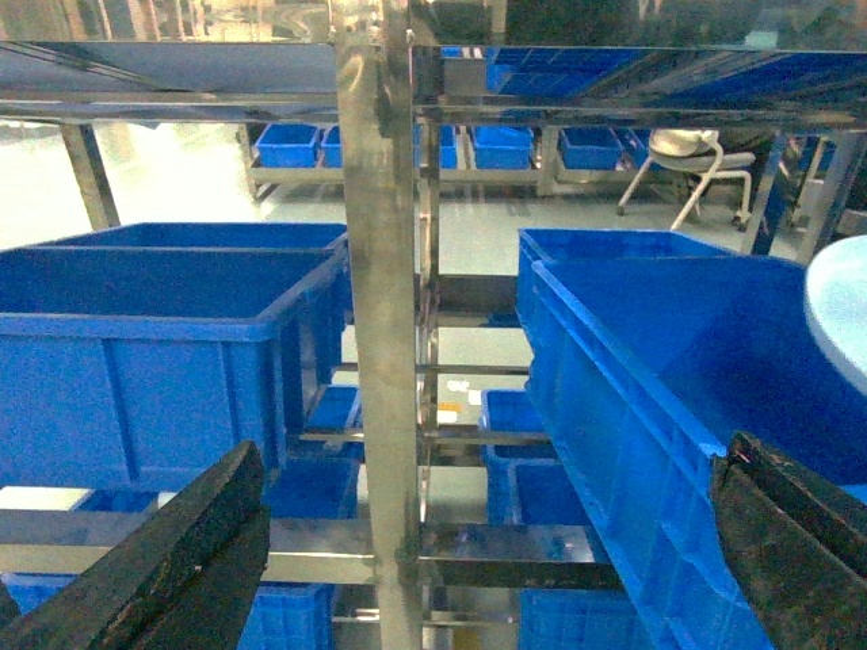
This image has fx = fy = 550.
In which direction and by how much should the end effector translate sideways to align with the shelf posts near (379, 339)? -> 4.8 centimetres to the left or so.
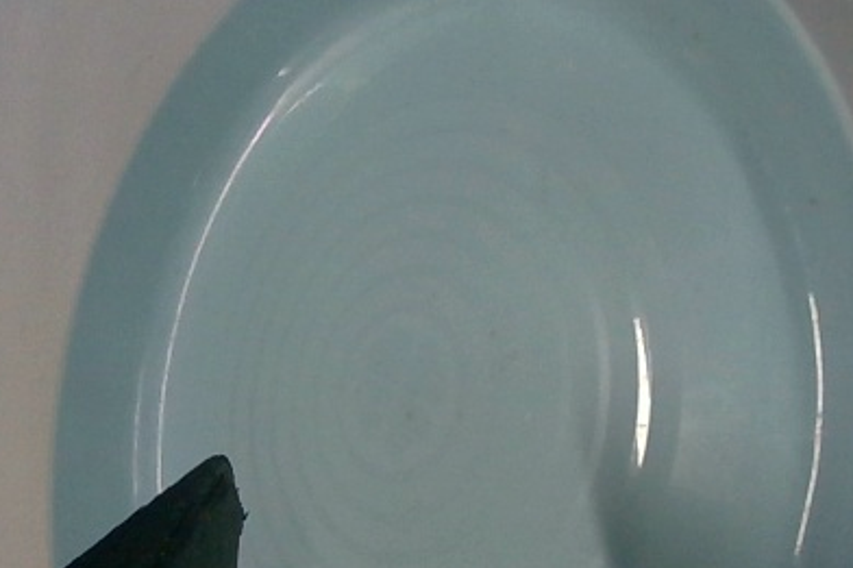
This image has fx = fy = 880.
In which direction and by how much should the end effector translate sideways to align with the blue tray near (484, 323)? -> 1.6 centimetres to the left or so.
